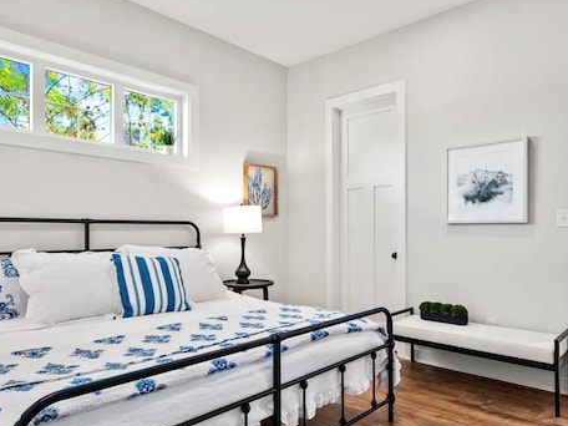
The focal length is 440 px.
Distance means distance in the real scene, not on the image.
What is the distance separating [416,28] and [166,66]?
217cm

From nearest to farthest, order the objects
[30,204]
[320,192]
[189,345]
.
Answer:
[189,345] < [30,204] < [320,192]

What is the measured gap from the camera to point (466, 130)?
136 inches

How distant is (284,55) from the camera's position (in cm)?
464

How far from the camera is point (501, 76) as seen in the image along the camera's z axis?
3.26 meters

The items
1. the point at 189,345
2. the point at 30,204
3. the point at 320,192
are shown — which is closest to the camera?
the point at 189,345

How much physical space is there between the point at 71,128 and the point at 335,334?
2.53m

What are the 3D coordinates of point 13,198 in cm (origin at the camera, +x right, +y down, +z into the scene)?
(-174, -9, 307)

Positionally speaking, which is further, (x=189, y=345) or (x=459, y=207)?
(x=459, y=207)

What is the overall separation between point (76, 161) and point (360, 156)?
2465 mm

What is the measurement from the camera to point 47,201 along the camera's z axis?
10.5ft

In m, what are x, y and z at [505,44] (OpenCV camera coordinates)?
(1.68, -1.28, 3.24)

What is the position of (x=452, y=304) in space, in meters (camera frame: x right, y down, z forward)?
(1.37, 0.74, 3.43)

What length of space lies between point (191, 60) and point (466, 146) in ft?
8.24

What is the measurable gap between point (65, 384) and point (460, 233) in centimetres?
292

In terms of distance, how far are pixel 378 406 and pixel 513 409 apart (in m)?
0.98

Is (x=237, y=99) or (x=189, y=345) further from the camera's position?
(x=237, y=99)

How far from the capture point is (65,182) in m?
3.30

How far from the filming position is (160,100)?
4011mm

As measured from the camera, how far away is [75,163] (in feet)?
11.0

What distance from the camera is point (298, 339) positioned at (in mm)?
2055

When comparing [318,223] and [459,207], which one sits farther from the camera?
[318,223]

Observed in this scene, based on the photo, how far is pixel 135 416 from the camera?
1.50 meters
